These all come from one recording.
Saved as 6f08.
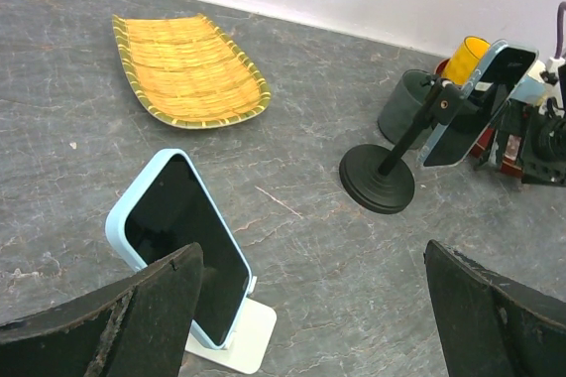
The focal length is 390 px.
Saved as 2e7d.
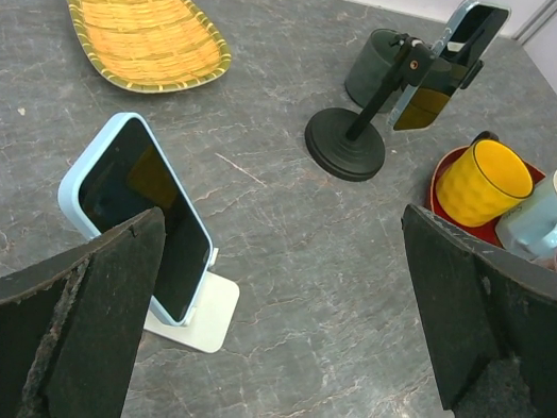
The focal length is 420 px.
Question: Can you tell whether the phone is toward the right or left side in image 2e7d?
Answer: right

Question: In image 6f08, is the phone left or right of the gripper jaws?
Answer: right

